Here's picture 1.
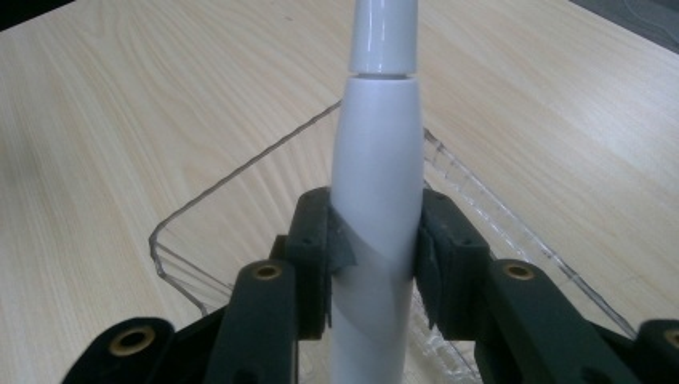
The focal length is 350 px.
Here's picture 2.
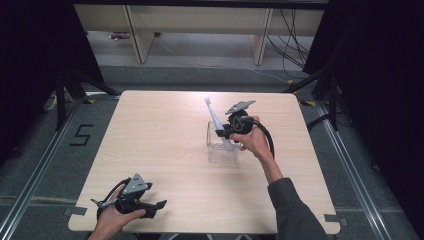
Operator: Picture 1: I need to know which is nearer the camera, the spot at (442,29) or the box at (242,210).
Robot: the box at (242,210)
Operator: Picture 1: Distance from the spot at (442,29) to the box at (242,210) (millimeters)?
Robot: 230 mm
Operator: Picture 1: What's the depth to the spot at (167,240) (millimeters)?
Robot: 224 mm
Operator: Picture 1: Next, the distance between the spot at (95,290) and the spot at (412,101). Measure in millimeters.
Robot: 229 mm
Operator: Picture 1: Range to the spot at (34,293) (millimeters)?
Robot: 213 mm
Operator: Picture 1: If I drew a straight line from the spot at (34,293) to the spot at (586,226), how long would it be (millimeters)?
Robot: 339 mm
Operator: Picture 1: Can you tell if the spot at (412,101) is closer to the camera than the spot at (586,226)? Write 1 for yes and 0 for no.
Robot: 1
